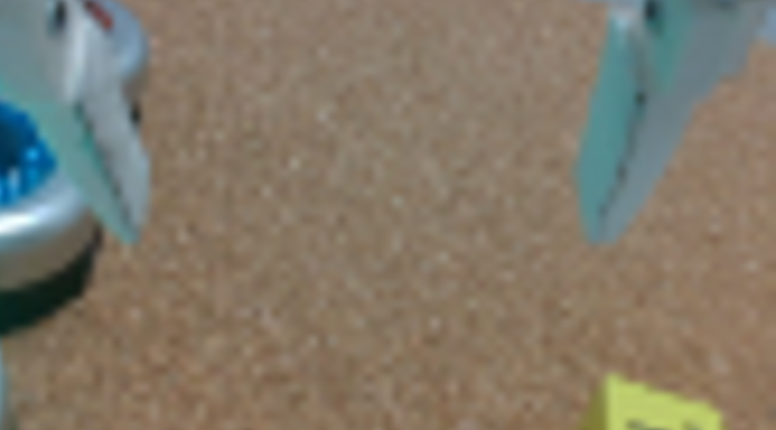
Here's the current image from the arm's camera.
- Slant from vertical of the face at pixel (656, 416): 86 degrees
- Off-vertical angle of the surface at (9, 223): 65 degrees
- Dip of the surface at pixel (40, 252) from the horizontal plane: 76 degrees
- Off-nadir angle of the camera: 51 degrees
